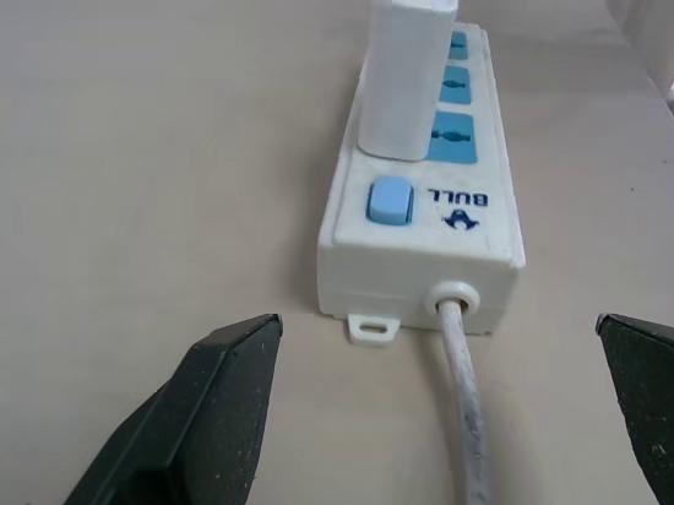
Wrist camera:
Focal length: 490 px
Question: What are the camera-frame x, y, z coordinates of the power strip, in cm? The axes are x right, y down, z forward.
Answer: 0.7, -1.7, 13.1

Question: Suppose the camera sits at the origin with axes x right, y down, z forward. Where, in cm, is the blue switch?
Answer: 0.0, -2.6, 13.3

